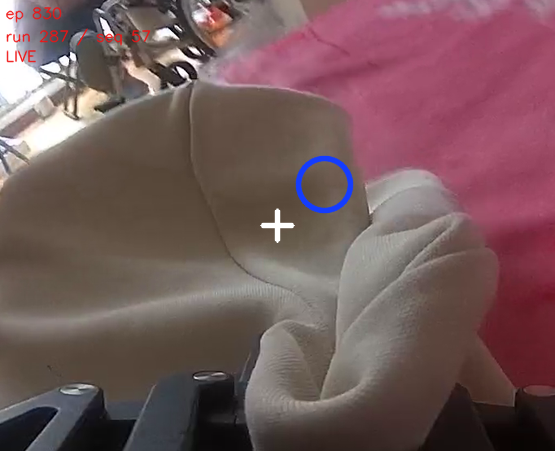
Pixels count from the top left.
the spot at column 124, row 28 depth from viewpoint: 2.00 m.
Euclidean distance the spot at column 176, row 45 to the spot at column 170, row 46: 0.03 m.
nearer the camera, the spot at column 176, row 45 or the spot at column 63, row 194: The spot at column 63, row 194.
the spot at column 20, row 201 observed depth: 0.25 m.
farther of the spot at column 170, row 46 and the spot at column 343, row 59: The spot at column 170, row 46.
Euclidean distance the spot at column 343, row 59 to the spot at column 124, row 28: 1.69 m.
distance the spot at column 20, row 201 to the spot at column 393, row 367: 0.21 m.
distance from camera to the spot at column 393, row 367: 0.09 m.
